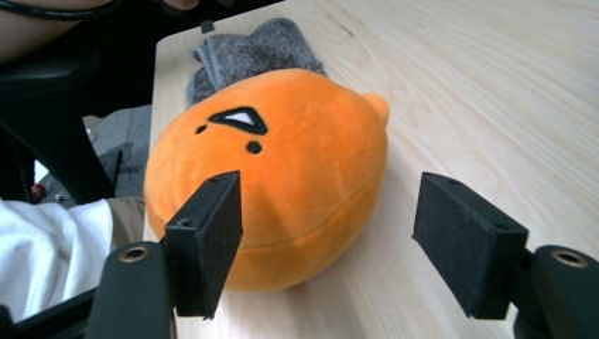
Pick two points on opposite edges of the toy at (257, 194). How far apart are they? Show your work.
Real size ≈ 11.4 cm
Opposite edges: (226, 285), (301, 69)
Apparent size = √((301 - 226)² + (285 - 69)²) = 229 px
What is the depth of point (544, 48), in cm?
30.6
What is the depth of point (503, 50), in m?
0.317
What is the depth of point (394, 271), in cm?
18.2
